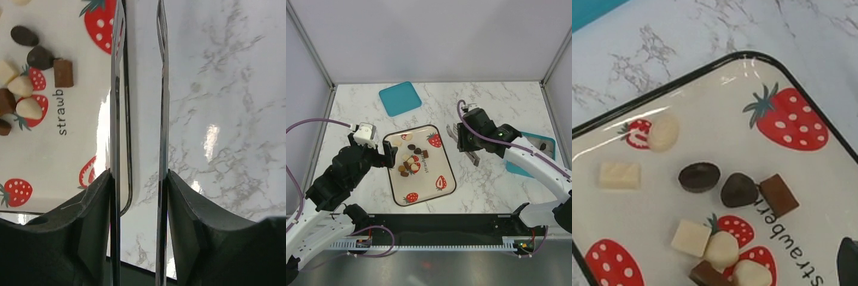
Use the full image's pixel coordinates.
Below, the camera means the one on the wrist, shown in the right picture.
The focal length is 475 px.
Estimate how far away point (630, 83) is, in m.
0.47
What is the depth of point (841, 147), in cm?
45.6
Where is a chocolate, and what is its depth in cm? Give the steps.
Position in the image: (718, 255)
Edges: (711, 265), (733, 237)
Span in the image = √((733 - 711)² + (265 - 237)²) = 36 px
True span ≈ 3.0 cm
Depth = focal length × true span / span in the image = 475 × 3.0 / 36 = 39.6 cm
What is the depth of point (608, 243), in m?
0.40
